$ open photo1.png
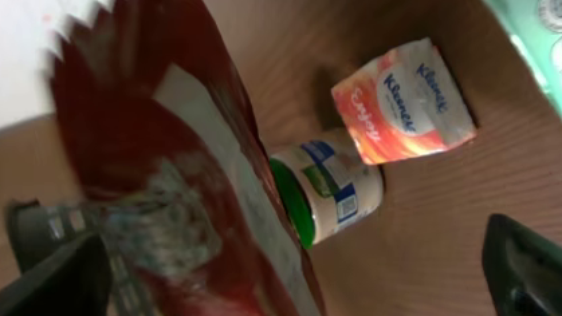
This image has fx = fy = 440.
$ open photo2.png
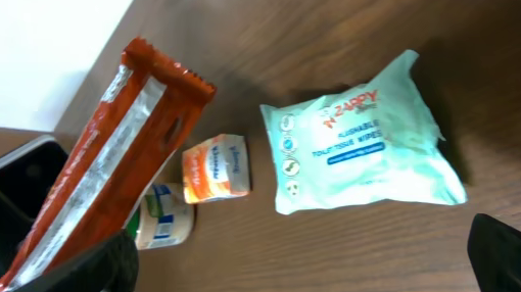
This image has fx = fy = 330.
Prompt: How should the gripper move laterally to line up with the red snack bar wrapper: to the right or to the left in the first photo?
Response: left

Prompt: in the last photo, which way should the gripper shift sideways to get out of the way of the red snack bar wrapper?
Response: right

